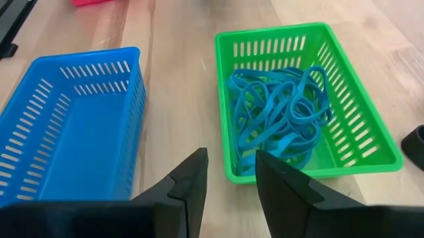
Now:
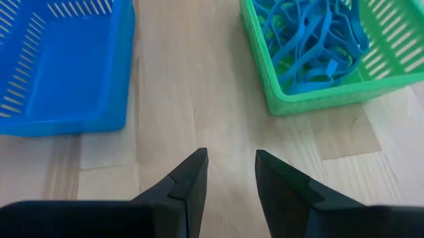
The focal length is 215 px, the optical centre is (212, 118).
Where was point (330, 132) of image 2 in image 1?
hidden
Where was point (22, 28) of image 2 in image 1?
[50, 108]
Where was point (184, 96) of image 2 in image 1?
hidden
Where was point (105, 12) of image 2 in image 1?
[120, 91]
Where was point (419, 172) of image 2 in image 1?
out of view
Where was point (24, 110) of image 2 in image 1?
[44, 180]
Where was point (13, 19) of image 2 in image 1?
[46, 103]
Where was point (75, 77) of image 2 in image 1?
[90, 149]
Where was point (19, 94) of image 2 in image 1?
[41, 166]
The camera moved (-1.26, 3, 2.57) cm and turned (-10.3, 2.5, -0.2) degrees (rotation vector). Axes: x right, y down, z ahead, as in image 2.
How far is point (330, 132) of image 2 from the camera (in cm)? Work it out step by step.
Match in image 1: hidden, so can't triangulate
Depth by eye ~ 16.9 cm
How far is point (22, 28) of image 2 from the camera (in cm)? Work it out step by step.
Match in image 1: (50, 108)
Lens distortion: small
With the camera's turn undone = (50, 108) rotated by (10.3, -2.5, 0.2) degrees = (30, 67)
Parallax in y = 67 - 28 = 39 px
Pixels from centre = 67 - 118 = -51 px
Depth = (focal length * move down - pixels from centre * move ahead) / parallax = (215 * 3 - (-51) * 2.57) / 39 = (645 - (-131.07)) / 39 = 776.07 / 39 = 19.9 cm
